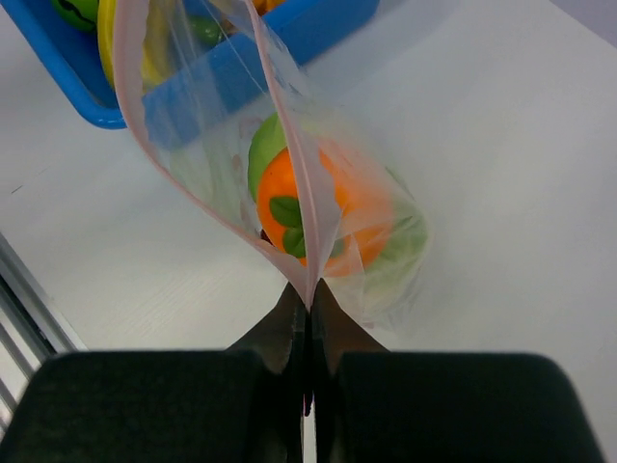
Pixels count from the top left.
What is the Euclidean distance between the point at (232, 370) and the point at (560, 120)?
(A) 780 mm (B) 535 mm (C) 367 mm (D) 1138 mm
B
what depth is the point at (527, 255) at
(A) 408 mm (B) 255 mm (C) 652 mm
A
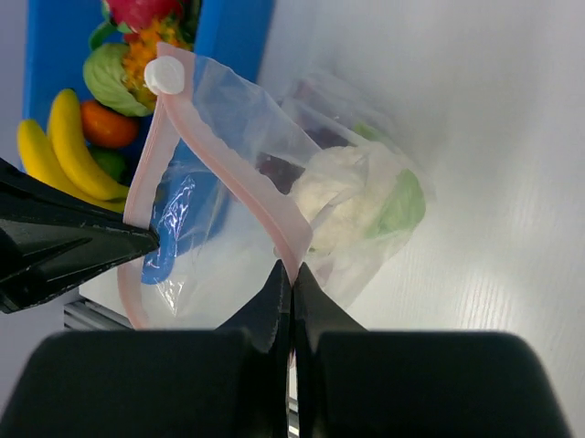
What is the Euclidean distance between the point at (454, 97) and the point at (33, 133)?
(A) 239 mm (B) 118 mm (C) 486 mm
C
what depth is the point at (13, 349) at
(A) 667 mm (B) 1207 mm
A
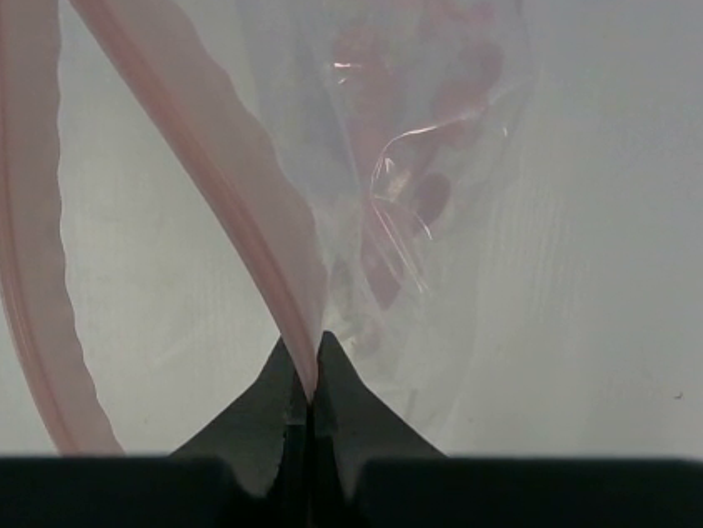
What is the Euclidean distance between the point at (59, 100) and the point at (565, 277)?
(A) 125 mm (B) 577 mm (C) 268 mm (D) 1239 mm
C
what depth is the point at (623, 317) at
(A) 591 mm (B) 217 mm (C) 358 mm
C
